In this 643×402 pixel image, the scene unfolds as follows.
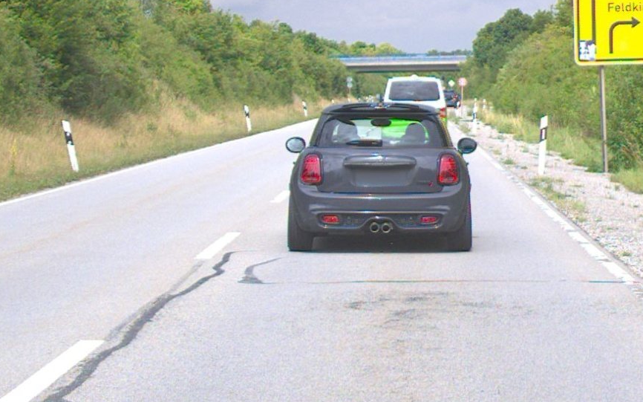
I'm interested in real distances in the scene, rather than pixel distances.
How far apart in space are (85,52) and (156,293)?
2201 inches

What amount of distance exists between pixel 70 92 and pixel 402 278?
51.5 meters

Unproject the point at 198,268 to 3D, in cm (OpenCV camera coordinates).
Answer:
(-104, 57, 2170)

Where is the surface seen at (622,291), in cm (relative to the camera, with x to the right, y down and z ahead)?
(228, 68, 1918)

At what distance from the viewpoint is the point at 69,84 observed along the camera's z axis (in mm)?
73473

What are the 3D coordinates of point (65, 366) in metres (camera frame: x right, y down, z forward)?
(-1.39, 0.89, 14.00)

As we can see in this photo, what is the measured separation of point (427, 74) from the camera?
70771 mm

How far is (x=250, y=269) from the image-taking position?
21790 millimetres

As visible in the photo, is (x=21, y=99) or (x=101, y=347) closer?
(x=101, y=347)

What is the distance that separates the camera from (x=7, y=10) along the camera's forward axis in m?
62.6

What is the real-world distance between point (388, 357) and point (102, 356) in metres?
1.63

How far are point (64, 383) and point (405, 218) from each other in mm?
9779

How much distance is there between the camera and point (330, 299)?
18394 millimetres

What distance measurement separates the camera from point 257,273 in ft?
68.5

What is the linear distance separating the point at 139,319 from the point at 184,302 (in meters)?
1.58

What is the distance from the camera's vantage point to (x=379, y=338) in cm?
1556

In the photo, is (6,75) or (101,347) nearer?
(101,347)

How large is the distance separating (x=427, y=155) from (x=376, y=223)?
0.75 metres

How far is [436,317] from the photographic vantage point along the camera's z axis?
17.0 m

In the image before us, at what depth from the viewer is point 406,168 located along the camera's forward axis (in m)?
22.6
